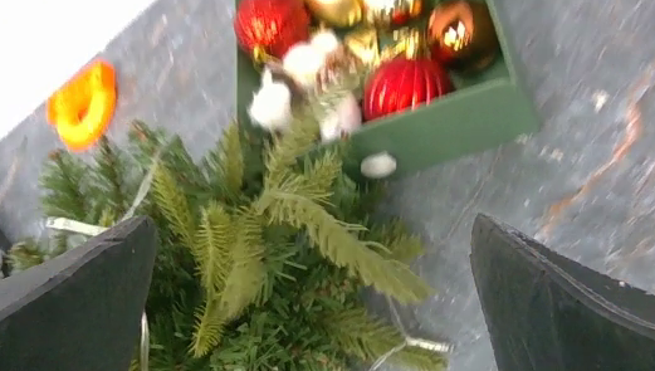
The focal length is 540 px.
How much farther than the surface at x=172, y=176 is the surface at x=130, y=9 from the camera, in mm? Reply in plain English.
With the surface at x=172, y=176 set to zero depth, the surface at x=130, y=9 sits at 340 millimeters.
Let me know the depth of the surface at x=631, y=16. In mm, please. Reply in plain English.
From the viewpoint of this photo, the surface at x=631, y=16 is 307 millimeters away.
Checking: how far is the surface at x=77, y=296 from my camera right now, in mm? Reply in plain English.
The surface at x=77, y=296 sits 103 millimeters from the camera.
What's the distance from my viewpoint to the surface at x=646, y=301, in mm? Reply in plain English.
Looking through the camera, the surface at x=646, y=301 is about 90 millimeters away.
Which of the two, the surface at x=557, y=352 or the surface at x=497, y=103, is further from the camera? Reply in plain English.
When the surface at x=557, y=352 and the surface at x=497, y=103 are compared by camera distance, the farther is the surface at x=497, y=103.
